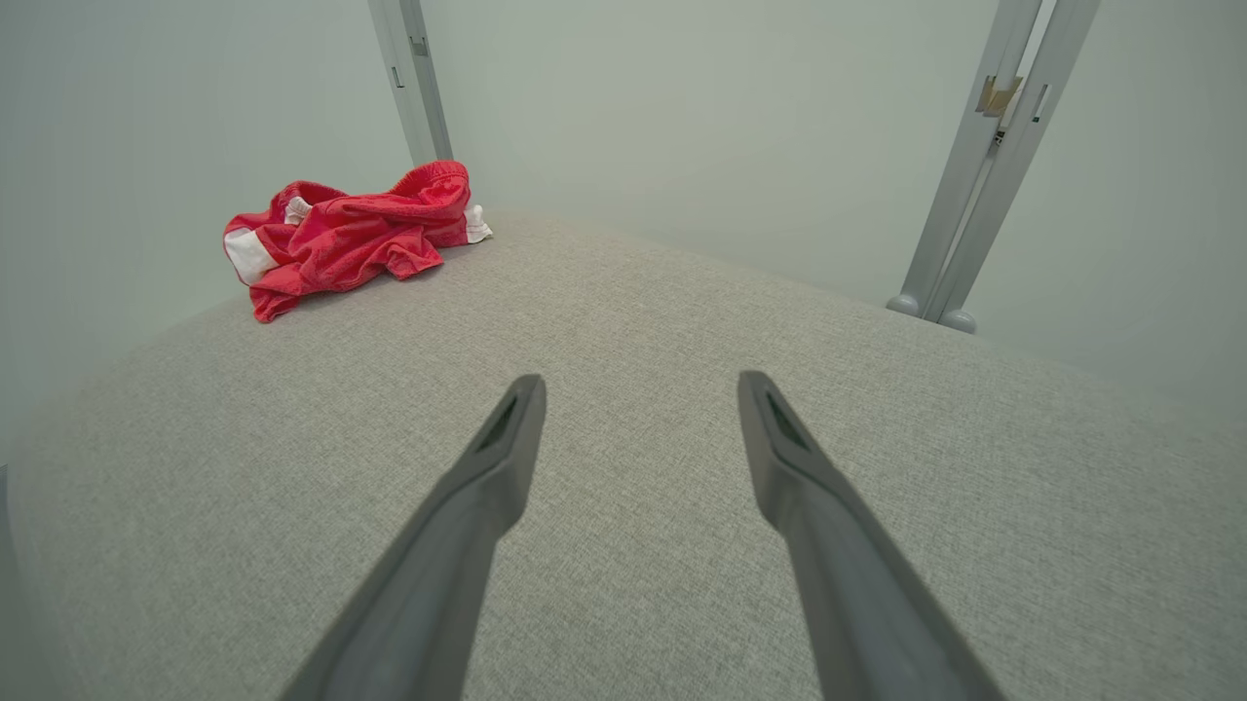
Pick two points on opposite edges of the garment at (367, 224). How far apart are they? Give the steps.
True span ≈ 20.8 cm
Edges: (235, 266), (470, 192)
Apparent span = √((470 - 235)² + (266 - 192)²) = 246 px
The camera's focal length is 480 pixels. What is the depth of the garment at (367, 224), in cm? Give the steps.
Distance = focal length × true span / apparent span = 480 × 20.8 / 246 = 40.6 cm
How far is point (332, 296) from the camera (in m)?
0.412
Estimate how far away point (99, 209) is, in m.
0.646
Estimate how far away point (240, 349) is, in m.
0.362
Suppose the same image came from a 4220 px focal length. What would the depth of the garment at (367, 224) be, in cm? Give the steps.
Distance = focal length × true span / apparent span = 4220 × 20.8 / 246 = 356.8 cm
